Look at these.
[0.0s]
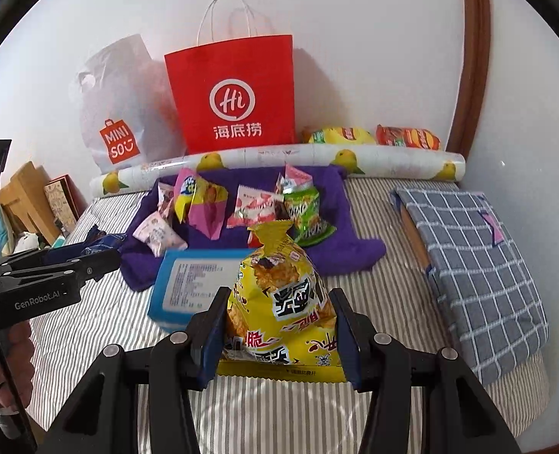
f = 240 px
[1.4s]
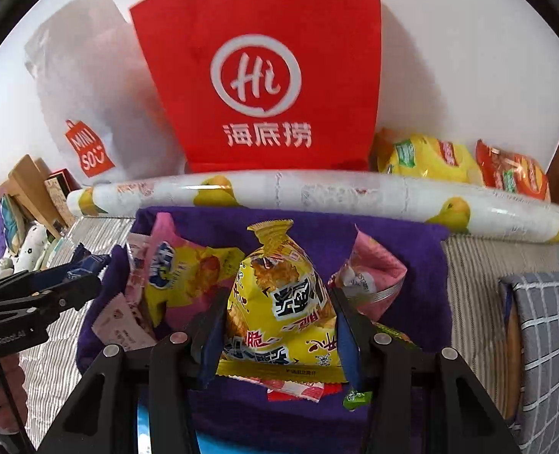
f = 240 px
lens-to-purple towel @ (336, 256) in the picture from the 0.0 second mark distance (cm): 27
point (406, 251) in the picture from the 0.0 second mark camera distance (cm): 31
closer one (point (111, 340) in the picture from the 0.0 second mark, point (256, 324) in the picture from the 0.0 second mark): point (256, 324) in the picture from the 0.0 second mark
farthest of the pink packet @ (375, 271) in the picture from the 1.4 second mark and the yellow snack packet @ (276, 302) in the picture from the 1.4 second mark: pink packet
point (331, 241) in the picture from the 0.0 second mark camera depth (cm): 31
